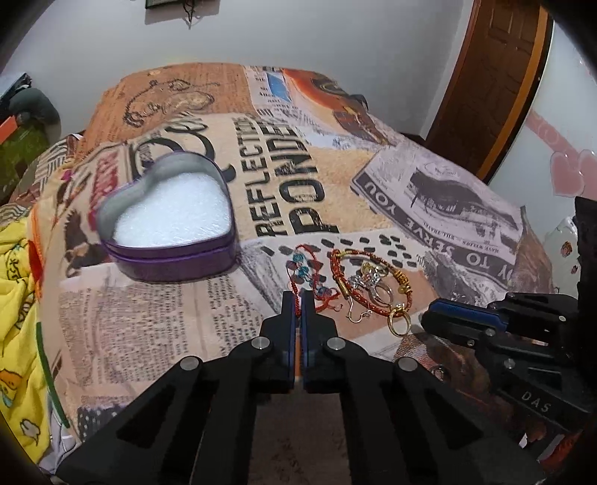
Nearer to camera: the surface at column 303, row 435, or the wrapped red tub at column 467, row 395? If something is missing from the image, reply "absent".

absent

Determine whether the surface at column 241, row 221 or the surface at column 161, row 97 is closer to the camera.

the surface at column 241, row 221

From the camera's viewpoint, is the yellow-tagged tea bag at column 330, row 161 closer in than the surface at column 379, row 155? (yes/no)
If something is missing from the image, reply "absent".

absent

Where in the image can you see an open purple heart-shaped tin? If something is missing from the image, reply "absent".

column 172, row 257

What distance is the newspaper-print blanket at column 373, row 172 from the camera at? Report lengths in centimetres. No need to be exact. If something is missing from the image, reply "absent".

24 cm

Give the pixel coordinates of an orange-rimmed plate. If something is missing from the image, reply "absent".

absent

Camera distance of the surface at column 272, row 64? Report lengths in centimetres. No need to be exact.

107 cm

